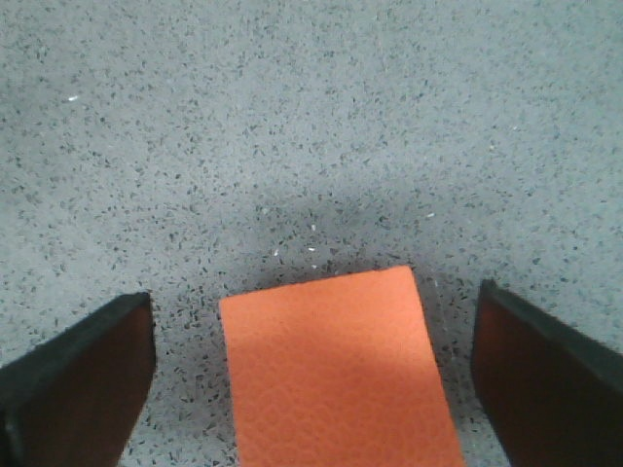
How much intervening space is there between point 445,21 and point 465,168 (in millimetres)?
90

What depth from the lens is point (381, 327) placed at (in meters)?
0.138

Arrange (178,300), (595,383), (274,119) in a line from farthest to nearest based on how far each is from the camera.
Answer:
(274,119)
(178,300)
(595,383)

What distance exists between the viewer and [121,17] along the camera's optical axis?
0.806 ft

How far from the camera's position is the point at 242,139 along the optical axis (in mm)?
226

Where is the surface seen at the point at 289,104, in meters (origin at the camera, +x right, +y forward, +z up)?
(-0.011, 0.236, 0.053)

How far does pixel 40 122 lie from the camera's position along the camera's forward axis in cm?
21.9

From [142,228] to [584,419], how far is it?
17.7 cm

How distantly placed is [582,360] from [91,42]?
24.7 cm

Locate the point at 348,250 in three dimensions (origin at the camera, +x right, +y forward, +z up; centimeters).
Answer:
(1.6, 21.1, -1.7)

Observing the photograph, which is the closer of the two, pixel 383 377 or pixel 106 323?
pixel 106 323

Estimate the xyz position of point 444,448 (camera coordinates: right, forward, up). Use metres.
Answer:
(0.035, 0.127, -0.062)

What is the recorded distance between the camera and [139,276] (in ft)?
0.651

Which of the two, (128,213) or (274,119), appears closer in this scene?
(128,213)

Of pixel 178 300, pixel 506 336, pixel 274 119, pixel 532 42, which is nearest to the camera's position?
pixel 506 336

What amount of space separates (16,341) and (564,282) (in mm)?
228

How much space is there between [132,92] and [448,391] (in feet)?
0.639

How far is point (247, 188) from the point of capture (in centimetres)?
21.7

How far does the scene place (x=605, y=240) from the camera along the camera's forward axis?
22.4cm

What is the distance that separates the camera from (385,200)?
22.1 centimetres

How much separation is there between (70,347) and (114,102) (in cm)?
17.6

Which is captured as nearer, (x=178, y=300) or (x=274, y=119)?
(x=178, y=300)

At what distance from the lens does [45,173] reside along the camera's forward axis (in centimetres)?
21.1
